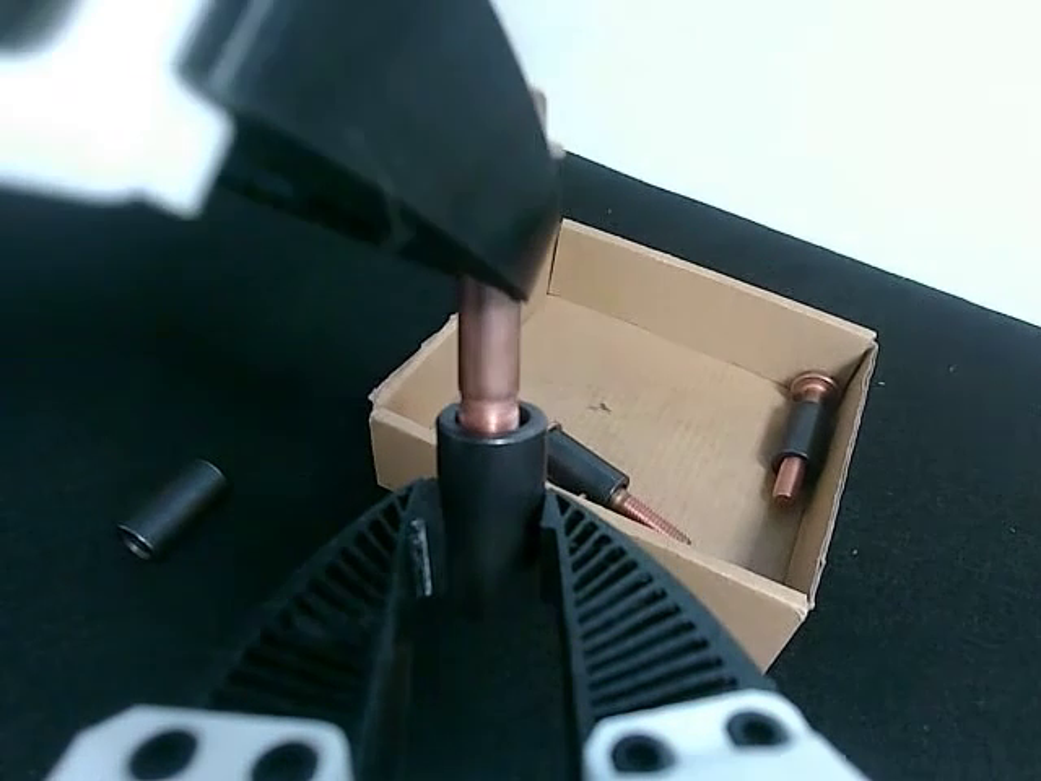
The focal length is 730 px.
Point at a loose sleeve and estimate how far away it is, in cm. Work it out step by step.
Position in the image: (171, 510)
Edges: (160, 492), (187, 524)
Size in pixels = sqrt((187 - 160)^2 + (524 - 492)^2) = 42 px
Physical size ≈ 1.5 cm
Depth = focal length * physical size / size in pixels = 730 * 1.5 / 42 = 26.1 cm
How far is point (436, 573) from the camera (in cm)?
12.1
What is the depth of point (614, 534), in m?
0.12
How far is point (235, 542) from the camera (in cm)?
25.4
